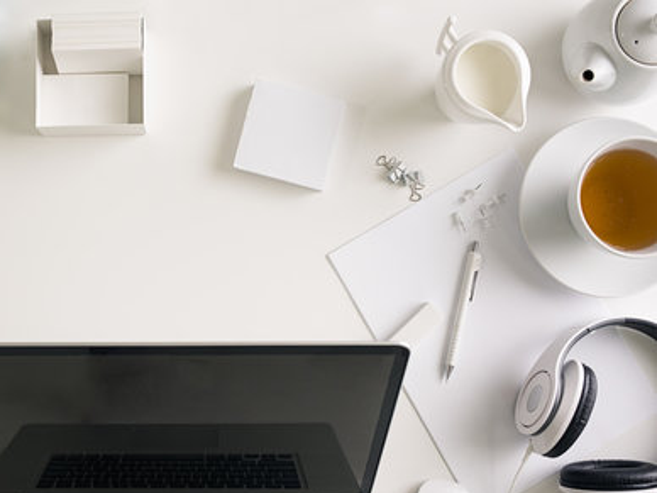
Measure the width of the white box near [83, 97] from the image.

roughly 10.3 cm

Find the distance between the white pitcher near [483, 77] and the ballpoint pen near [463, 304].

roughly 21.4 cm

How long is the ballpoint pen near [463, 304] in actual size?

roughly 13.5 cm

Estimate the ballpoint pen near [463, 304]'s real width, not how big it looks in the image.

roughly 1.0 cm

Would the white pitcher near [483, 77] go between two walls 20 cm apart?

yes

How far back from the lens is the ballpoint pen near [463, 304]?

roughly 97.8 cm

